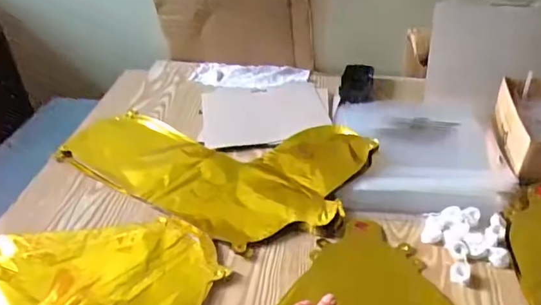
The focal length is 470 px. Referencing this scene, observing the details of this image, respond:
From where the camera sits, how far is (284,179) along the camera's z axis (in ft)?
2.043

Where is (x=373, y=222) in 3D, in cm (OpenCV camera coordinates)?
(12.5, 8.5, 57.0)

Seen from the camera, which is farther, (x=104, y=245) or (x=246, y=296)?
(x=104, y=245)

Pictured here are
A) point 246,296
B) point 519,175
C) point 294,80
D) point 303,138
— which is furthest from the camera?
point 294,80

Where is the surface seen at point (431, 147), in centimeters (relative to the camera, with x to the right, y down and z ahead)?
(25.0, -0.7, 72.0)

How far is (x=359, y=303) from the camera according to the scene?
1.556ft

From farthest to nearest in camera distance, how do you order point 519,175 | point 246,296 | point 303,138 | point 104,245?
1. point 303,138
2. point 519,175
3. point 104,245
4. point 246,296

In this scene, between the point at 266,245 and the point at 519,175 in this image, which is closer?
the point at 266,245

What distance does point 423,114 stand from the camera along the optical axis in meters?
0.777

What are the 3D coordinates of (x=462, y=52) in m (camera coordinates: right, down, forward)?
(0.334, -0.174, 0.801)

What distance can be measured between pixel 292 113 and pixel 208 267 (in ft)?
1.103

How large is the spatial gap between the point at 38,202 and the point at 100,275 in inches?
6.91

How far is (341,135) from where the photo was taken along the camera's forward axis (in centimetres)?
67.4

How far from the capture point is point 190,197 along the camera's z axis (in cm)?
60.8

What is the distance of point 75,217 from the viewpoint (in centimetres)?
59.6

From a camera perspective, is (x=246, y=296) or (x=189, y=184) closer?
(x=246, y=296)

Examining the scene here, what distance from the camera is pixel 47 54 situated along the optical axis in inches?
45.23

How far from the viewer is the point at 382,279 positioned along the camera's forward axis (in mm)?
497

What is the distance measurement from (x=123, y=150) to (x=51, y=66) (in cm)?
61.7

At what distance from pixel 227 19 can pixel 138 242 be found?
0.543 meters

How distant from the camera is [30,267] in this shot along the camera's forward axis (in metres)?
0.527

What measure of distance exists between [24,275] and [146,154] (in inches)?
8.69

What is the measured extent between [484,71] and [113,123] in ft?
2.056
